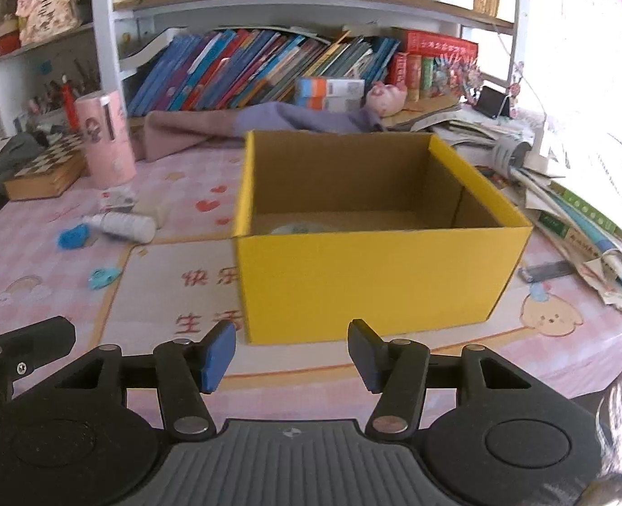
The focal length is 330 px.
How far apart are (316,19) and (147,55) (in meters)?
0.458

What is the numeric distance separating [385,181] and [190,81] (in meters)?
0.539

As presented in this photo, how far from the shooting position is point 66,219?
433 mm

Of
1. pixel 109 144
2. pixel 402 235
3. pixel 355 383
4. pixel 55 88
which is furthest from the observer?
pixel 55 88

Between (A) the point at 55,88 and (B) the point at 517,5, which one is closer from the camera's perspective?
(B) the point at 517,5

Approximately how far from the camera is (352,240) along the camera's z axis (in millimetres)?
224

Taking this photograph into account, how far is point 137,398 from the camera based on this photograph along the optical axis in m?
0.229

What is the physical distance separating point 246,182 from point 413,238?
14.8 cm

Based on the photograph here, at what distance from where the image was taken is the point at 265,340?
285 mm

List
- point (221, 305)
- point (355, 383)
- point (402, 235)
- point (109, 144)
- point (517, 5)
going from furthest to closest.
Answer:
point (517, 5) → point (109, 144) → point (221, 305) → point (355, 383) → point (402, 235)

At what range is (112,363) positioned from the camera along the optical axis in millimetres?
73

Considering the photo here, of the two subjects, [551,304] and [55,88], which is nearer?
[551,304]

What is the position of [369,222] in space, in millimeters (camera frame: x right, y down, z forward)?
(78, -41, 449)

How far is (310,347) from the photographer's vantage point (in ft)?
0.951

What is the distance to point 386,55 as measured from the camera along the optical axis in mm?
701

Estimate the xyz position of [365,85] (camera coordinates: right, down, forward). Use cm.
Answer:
(13.4, -39.8, 73.3)

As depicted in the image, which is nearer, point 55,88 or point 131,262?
point 131,262

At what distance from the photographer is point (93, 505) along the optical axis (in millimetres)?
32

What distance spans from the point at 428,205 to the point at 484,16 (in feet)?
1.850

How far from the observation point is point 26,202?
1.544ft

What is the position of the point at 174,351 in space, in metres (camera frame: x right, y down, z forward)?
(-0.038, 0.028, 0.087)

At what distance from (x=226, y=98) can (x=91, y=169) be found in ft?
1.218

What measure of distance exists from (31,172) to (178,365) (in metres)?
0.652
